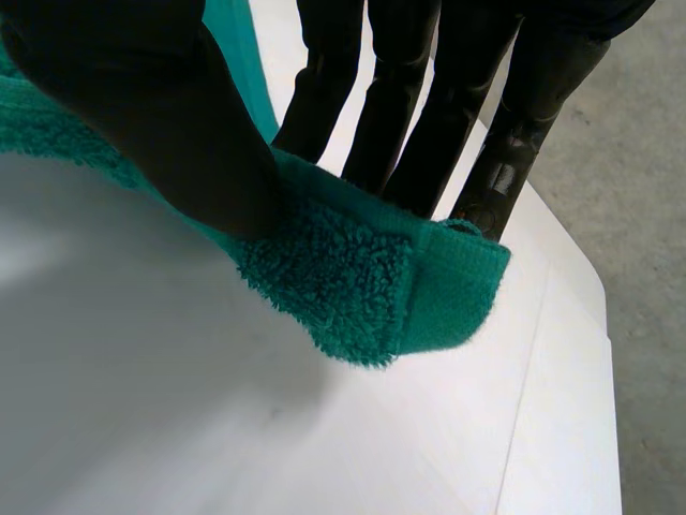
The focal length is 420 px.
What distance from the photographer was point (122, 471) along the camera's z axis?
13.5cm

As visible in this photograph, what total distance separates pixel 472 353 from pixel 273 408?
0.171 meters

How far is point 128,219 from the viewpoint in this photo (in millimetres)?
181

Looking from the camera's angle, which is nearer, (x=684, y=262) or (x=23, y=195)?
(x=23, y=195)

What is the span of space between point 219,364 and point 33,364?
64 mm

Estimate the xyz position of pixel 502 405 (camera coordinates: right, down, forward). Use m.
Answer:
(0.114, 0.105, 0.293)

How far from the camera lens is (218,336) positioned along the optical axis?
181mm

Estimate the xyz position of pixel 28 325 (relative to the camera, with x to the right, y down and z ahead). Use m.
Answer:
(-0.103, 0.024, 0.138)

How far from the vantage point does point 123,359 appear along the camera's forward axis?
152mm

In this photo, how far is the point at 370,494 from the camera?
19.0 cm

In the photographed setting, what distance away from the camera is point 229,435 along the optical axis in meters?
0.163

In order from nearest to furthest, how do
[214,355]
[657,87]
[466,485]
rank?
[214,355] → [466,485] → [657,87]

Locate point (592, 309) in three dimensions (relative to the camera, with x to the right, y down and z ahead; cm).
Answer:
(32.6, 7.1, 54.0)

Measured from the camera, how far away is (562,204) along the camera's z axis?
64.6 cm

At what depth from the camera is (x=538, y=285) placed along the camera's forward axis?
1.479 ft

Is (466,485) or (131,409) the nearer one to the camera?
(131,409)

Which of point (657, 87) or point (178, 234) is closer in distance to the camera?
point (178, 234)

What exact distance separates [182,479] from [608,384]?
1.486ft

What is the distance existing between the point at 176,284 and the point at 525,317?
1.057ft

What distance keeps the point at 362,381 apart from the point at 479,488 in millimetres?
96

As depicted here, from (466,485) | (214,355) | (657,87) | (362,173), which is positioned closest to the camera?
(362,173)

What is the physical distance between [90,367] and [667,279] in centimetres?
74.0

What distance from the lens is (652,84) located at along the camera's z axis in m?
0.537
